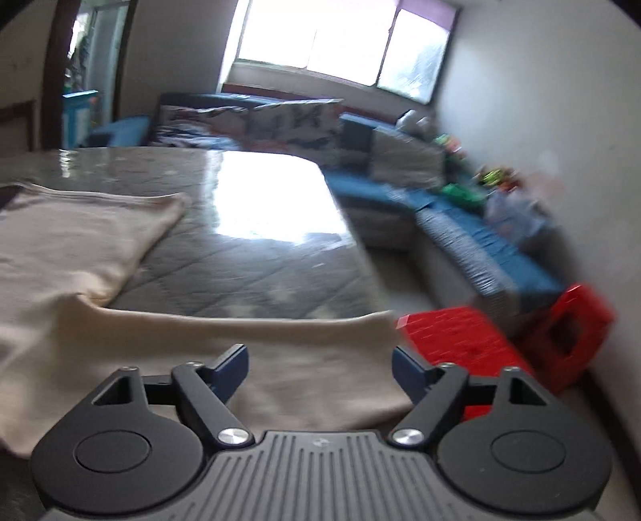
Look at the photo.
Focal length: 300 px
When you look at this photo, can you tell me which of the two, the point at column 387, row 333 or the point at column 491, row 293, is positioned farther away from the camera that took it?
The point at column 491, row 293.
between the point at column 373, row 74 and the point at column 475, row 136 which is further from camera
The point at column 373, row 74.
What's the range from the camera to the point at column 363, row 355?
18.2 cm.
Depth to the point at column 462, row 249, please.
126.5 cm.
